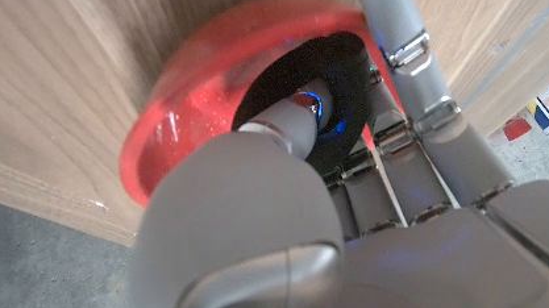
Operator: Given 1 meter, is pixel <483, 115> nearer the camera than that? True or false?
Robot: true
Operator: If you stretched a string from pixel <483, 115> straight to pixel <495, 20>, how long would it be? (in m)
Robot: 0.308 meters
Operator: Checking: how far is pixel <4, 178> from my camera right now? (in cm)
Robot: 19.2 centimeters
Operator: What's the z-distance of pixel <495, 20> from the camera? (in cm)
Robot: 23.2 centimeters
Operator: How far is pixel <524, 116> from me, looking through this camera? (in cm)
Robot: 82.5 centimeters
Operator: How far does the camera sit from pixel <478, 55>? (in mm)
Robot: 276 millimeters
